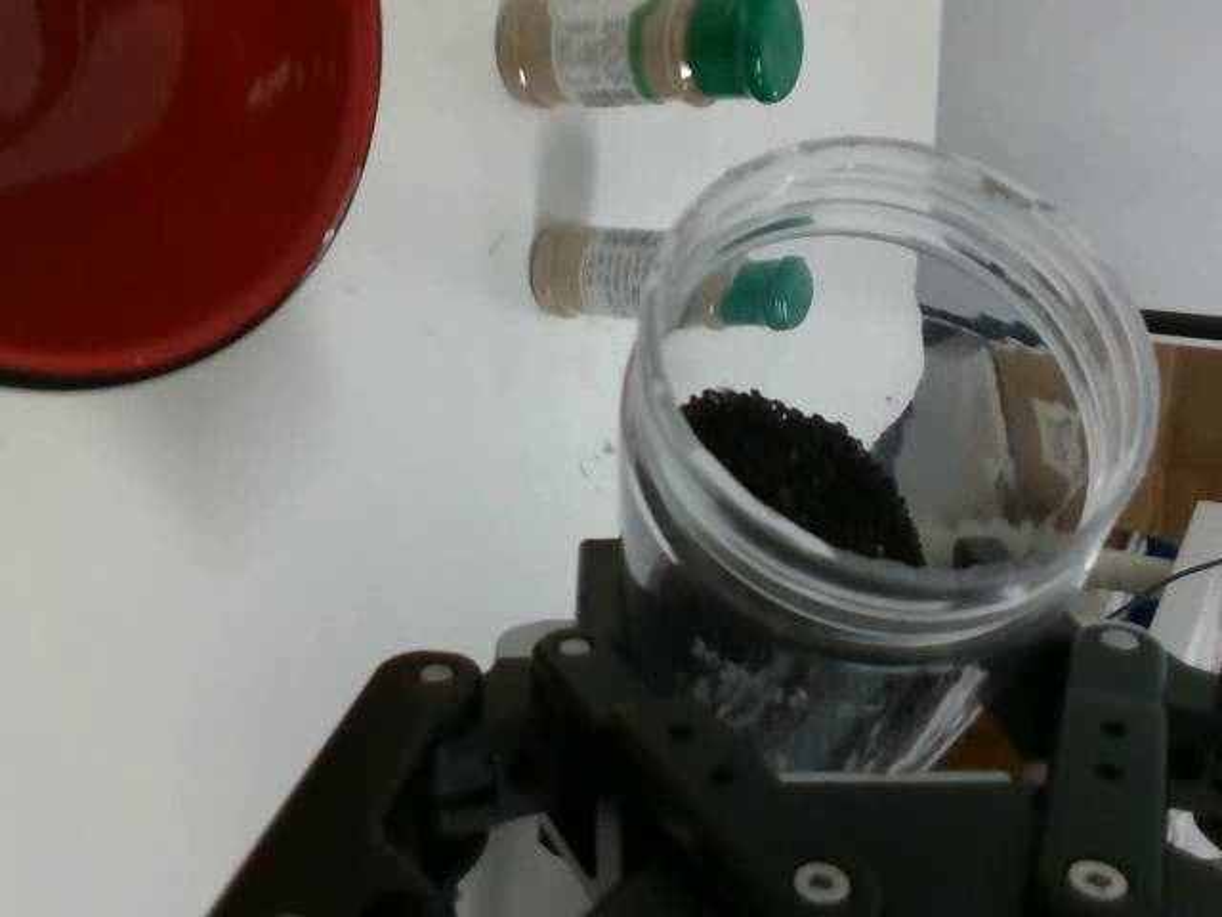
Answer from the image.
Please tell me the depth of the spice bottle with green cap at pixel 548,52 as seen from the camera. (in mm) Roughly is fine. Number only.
392

